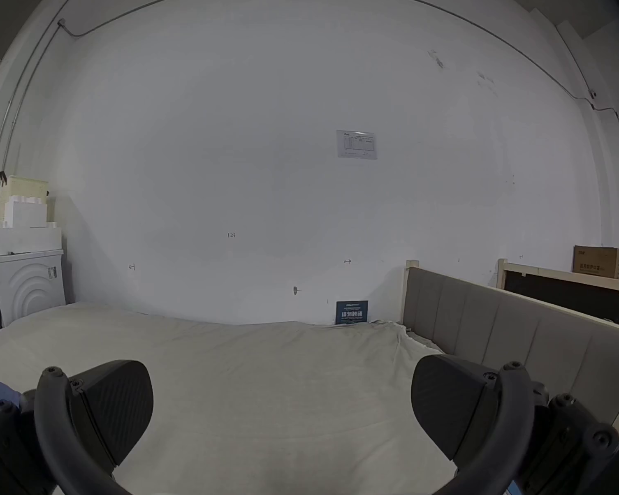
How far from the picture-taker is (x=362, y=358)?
797 millimetres

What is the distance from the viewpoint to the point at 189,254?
3.776ft

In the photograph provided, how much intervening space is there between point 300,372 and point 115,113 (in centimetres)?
189.4

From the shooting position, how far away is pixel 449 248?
50.18 inches

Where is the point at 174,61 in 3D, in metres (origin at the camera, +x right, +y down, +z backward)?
(-0.879, -1.270, -1.060)

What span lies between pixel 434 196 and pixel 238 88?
1.317 metres

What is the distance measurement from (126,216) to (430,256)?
1828mm

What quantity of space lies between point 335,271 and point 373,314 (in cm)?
32.9

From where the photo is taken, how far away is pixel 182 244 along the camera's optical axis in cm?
114.5

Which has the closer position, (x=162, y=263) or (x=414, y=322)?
(x=414, y=322)

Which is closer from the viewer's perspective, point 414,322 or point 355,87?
point 414,322

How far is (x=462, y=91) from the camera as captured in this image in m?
1.240

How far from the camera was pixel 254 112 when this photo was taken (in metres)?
1.139

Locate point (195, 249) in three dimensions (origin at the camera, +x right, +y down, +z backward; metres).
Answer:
(-0.606, 0.014, -1.153)

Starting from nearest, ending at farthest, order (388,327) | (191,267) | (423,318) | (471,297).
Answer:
(471,297) → (423,318) → (388,327) → (191,267)

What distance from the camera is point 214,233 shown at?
1.159 metres

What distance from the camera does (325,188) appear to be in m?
1.198

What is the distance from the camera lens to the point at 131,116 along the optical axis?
106.3 centimetres

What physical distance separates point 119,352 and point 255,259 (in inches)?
30.87

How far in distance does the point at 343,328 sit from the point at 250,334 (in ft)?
1.484

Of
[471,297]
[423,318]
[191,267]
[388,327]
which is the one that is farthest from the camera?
[191,267]

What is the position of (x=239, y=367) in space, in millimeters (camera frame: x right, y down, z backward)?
(-232, 415, -712)

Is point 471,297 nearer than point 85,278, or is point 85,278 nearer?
point 471,297
